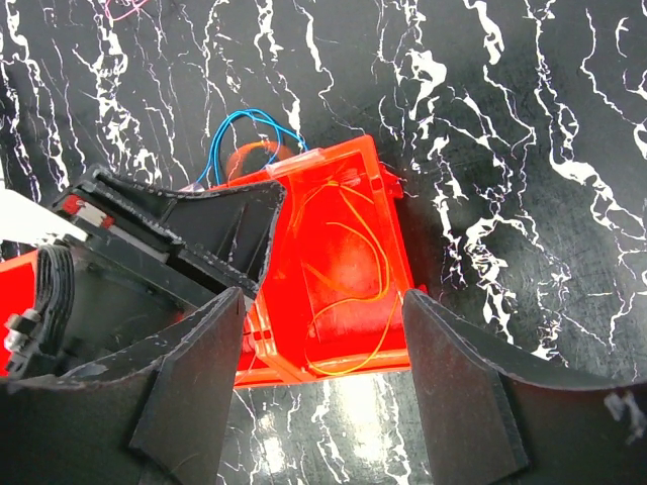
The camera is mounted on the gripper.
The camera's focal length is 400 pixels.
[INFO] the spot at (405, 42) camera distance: 0.334 metres
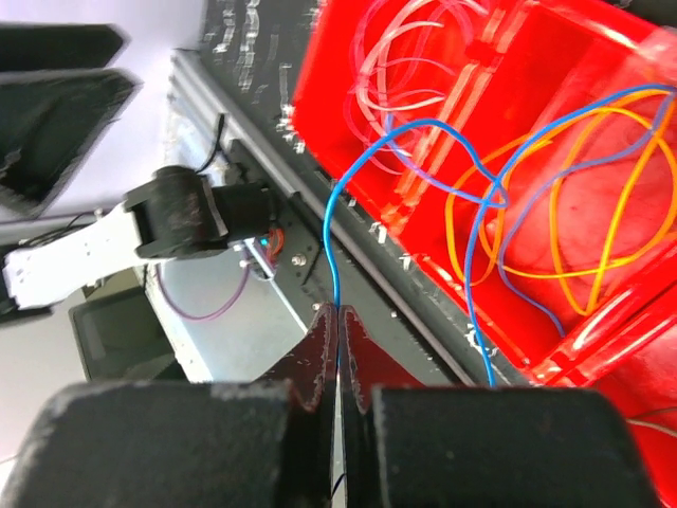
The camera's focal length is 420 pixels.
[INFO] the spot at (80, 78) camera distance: 0.192 metres
